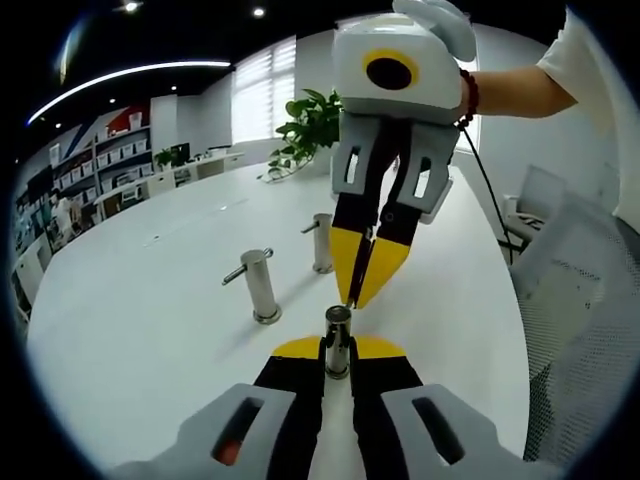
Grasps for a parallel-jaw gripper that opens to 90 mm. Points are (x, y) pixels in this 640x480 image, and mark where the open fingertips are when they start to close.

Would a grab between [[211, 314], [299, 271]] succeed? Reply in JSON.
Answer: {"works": true}

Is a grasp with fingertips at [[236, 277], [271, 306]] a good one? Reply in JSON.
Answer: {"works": true}

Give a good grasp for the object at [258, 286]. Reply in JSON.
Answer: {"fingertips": [[237, 280], [284, 292]]}

